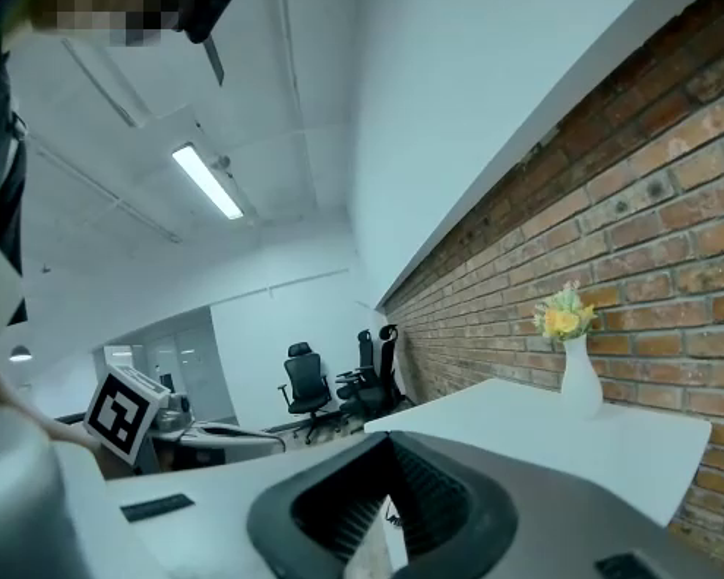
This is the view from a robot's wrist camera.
<question>Tell me if pixel (214, 262) is beyond 4 ft from the camera. Answer yes or no.</question>
<answer>Yes</answer>
<question>quick q: pixel (306, 410) under 13 ft from the cam? Answer yes or no.</question>
<answer>Yes</answer>
<question>Need depth of pixel (511, 388) from the camera. In feet, please. Tell me briefly.</question>
<answer>Maybe 2 ft.</answer>
<question>Find the distance between pixel (306, 410) and pixel (511, 388). In feet, please. Answer in a sentence.</question>
<answer>It's about 7 ft.</answer>
<question>What distance is pixel (258, 404) from the camera at, in feet? Tell me briefly.</question>
<answer>Depth: 9 ft.</answer>
<question>Check whether the distance from the camera to pixel (503, 203) is below 1.6 ft. Answer yes or no.</question>
<answer>No</answer>
<question>What is the depth value of pixel (206, 329), in feet? Answer in a sentence.</question>
<answer>It's roughly 13 ft from the lens.</answer>
